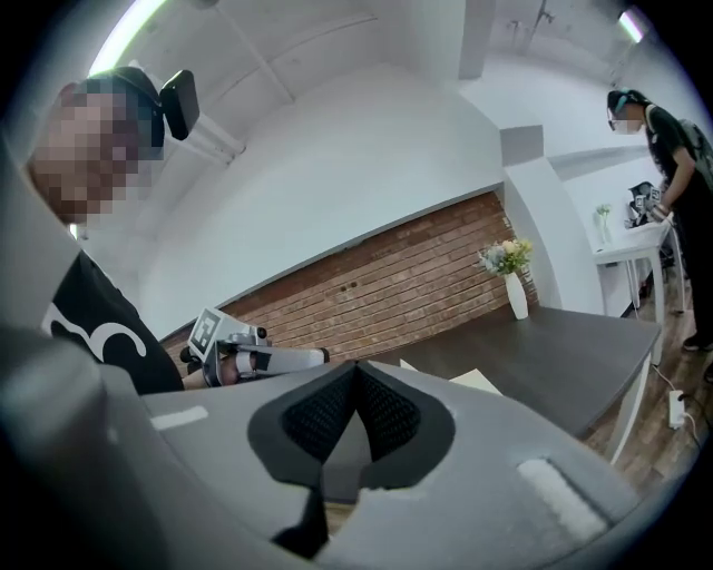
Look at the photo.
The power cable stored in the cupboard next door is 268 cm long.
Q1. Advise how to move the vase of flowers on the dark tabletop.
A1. Grip it gently and keep it upright.

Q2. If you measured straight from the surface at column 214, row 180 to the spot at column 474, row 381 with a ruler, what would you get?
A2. 2.418 meters

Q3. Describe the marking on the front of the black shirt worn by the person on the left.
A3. The shirt has a curvy white line design on it.

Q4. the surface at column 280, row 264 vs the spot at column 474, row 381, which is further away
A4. The surface at column 280, row 264

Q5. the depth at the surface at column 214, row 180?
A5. 1.275 meters

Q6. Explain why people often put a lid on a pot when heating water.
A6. A lid keeps the heat in, so the water boils faster.

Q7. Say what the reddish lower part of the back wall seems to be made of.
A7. It seems to be made of bricks.

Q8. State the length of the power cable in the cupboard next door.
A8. 268 cm

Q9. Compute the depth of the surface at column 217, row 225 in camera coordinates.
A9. 1.194 meters

